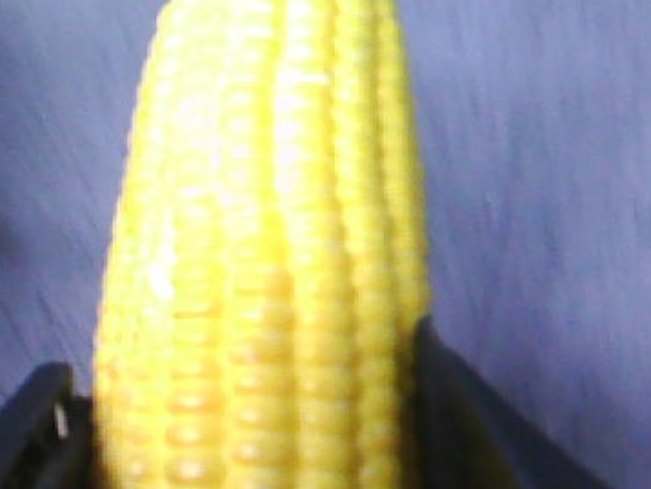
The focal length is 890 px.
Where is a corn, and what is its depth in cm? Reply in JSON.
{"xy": [266, 293], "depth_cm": 9.6}
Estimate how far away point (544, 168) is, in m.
0.268
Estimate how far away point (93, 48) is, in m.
0.317
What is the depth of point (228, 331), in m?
0.094
